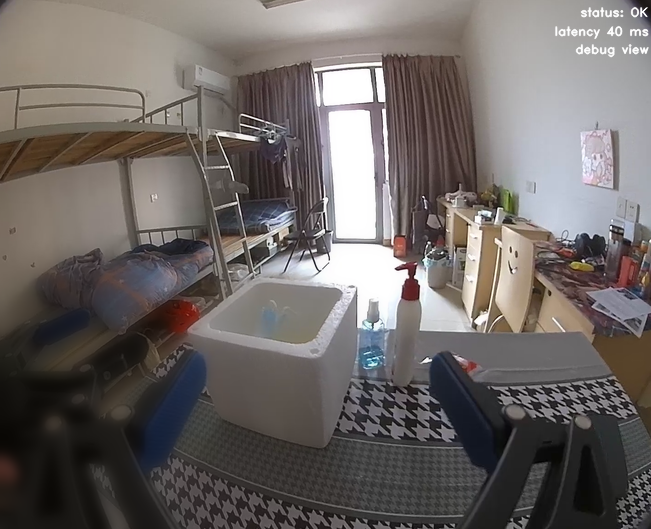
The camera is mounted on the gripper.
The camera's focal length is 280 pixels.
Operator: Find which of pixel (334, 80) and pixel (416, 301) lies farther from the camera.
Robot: Pixel (334, 80)
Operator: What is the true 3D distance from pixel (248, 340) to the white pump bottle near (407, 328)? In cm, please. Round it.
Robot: About 22 cm
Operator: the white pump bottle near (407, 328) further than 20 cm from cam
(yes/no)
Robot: Yes
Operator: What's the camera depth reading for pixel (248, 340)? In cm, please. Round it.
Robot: About 28 cm
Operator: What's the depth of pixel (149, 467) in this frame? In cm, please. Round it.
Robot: About 5 cm
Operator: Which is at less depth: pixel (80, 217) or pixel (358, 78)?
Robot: Pixel (80, 217)
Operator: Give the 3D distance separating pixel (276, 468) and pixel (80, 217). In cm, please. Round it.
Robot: About 248 cm
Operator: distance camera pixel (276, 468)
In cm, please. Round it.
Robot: About 28 cm
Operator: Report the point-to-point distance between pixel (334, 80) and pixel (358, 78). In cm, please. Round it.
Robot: About 35 cm
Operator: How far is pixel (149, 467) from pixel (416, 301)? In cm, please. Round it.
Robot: About 38 cm
